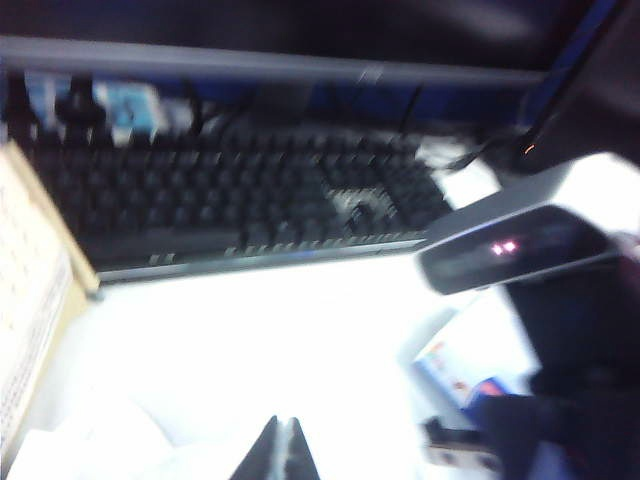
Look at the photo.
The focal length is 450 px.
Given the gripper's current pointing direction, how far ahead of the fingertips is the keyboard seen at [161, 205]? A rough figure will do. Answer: 25 centimeters
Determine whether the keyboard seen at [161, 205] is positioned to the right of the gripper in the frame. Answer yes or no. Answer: No
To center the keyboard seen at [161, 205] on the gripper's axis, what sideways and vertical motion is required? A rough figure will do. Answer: Left 12 centimeters; down 6 centimeters
